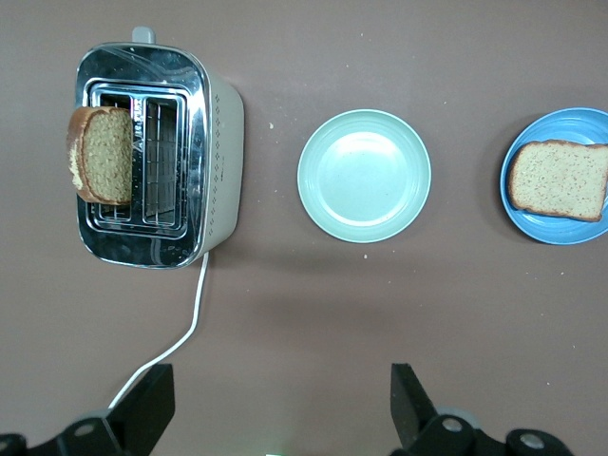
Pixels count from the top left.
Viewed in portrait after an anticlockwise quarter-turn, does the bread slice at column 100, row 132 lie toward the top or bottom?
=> bottom
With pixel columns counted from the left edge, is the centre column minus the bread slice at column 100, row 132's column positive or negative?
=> positive
